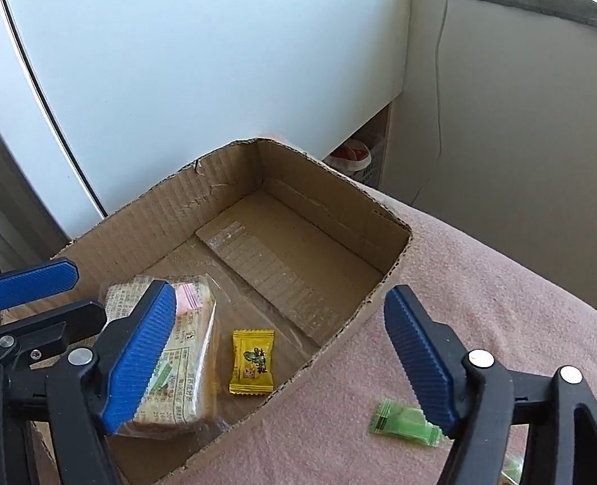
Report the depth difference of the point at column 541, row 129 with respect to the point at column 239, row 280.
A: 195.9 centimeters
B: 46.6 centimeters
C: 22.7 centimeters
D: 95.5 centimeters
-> C: 22.7 centimeters
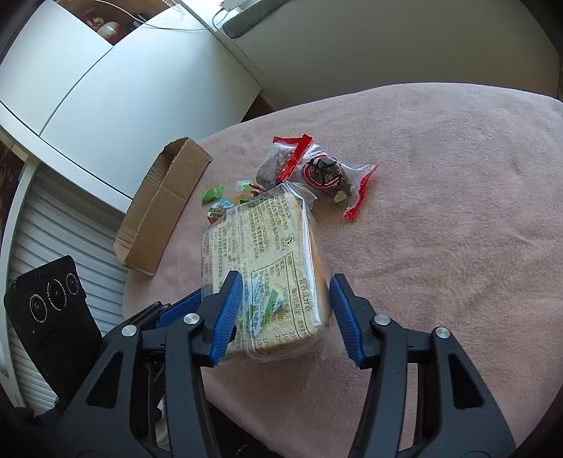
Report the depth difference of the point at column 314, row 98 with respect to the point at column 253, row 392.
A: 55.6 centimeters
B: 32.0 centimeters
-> A: 55.6 centimeters
